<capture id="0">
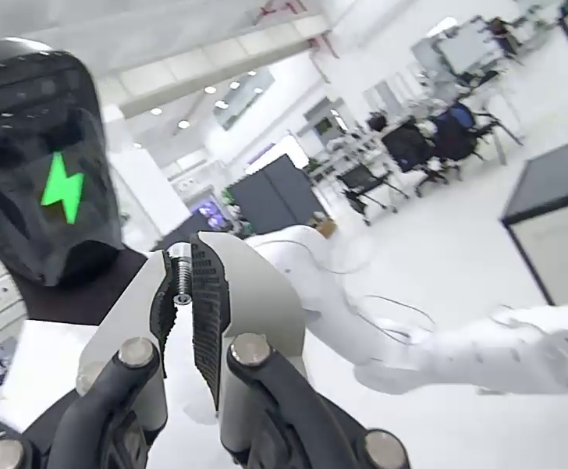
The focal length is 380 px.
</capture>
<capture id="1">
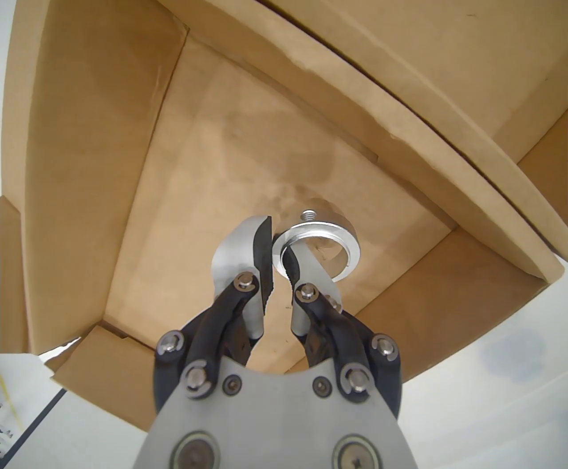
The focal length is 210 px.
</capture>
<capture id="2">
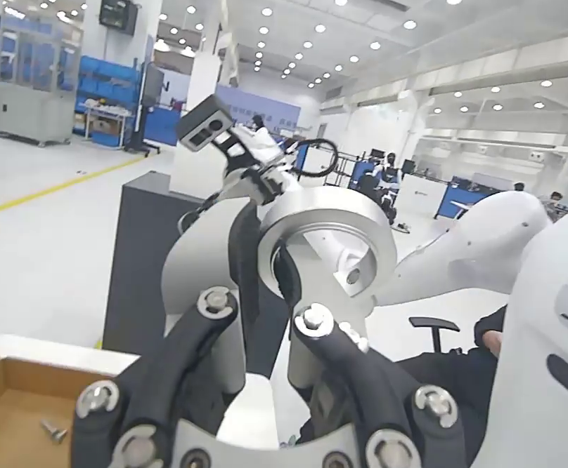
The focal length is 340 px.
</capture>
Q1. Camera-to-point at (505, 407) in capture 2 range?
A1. ~1.2 feet.

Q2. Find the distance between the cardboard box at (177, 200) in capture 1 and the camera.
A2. ~0.5 feet.

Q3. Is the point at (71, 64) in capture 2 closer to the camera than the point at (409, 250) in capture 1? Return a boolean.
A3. False

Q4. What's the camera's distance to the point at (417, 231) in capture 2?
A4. ~20.3 feet.

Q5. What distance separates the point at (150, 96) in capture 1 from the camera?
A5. ~0.4 feet.

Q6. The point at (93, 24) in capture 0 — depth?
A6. ~13.8 feet.

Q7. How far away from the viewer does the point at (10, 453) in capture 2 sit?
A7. ~1.5 feet.

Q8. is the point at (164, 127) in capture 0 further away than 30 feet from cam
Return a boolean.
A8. False

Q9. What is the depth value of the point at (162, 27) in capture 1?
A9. ~0.3 feet.

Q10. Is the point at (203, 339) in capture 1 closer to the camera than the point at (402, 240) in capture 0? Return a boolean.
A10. True

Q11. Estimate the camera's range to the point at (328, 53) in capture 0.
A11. ~19.2 feet.

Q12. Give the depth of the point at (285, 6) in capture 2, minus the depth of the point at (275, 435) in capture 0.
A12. 22.4 feet.

